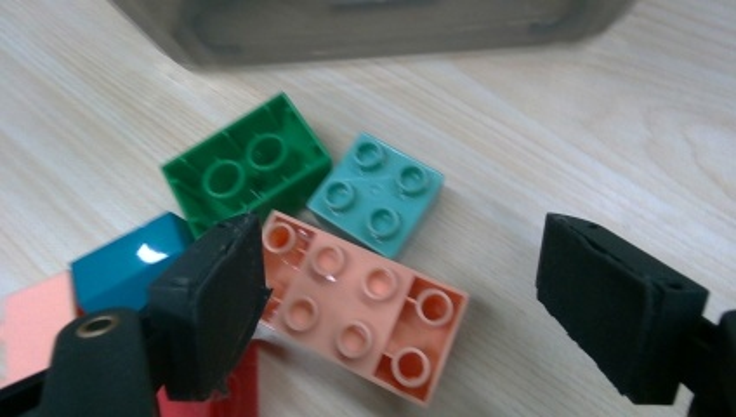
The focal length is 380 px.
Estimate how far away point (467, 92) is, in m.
0.149
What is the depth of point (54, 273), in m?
0.140
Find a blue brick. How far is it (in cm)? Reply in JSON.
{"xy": [120, 264], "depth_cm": 10.4}
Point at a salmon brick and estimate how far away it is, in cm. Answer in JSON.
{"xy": [365, 317], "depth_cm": 10.4}
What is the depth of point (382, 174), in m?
0.120
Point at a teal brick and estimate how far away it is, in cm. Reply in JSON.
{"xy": [377, 197], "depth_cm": 11.7}
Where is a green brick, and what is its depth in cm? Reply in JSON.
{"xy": [247, 171], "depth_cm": 12.6}
